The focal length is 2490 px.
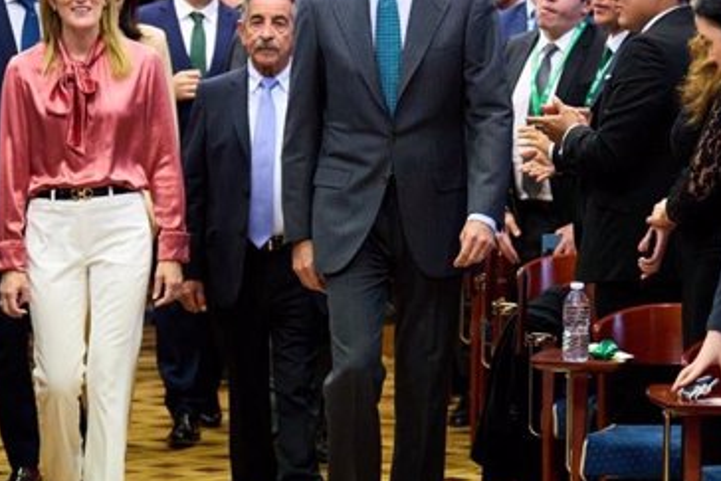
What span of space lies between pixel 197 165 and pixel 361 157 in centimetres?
141

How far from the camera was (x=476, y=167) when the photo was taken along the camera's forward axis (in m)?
7.08

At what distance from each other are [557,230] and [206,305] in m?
1.45

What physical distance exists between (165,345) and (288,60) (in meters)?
2.23

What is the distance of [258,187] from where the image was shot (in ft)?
27.1

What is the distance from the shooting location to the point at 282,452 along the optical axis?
793 cm

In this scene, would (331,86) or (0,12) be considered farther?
(0,12)

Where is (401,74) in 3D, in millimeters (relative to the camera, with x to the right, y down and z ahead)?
(117, -478, 7148)

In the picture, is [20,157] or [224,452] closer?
[20,157]

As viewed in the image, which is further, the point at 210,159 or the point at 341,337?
the point at 210,159

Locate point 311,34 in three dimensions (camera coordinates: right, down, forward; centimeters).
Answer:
(-14, -60, 723)

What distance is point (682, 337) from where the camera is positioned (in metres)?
6.95

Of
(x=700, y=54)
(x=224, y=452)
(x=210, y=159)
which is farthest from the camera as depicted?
(x=224, y=452)

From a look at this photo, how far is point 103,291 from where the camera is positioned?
24.9 feet

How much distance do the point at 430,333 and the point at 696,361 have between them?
1.09 m

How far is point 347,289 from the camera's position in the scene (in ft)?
23.3

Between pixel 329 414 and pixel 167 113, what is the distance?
4.00 ft

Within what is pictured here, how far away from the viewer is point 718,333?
20.5 ft

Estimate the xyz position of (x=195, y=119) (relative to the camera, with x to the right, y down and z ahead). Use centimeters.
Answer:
(-56, -41, 848)

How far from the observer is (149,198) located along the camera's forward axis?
25.6 feet

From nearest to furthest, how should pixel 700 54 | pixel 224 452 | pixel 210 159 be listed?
1. pixel 700 54
2. pixel 210 159
3. pixel 224 452

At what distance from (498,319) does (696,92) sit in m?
2.08

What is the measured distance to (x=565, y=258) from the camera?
815cm
